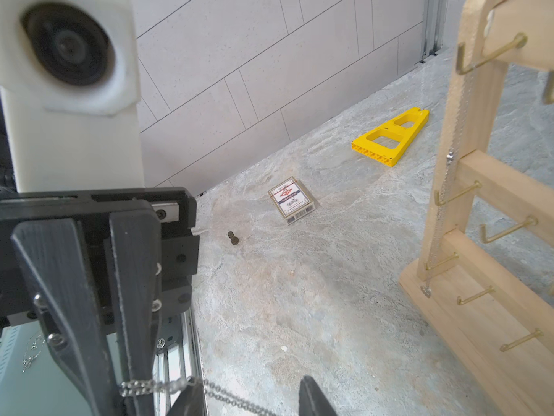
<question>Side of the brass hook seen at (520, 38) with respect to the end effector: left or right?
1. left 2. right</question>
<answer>2</answer>
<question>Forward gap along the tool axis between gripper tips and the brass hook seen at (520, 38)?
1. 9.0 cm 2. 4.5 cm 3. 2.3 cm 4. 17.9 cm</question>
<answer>1</answer>
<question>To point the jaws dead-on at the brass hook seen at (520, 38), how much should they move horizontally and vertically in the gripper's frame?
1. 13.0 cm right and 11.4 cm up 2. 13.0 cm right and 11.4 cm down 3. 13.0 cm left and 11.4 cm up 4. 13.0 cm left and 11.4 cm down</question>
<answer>1</answer>
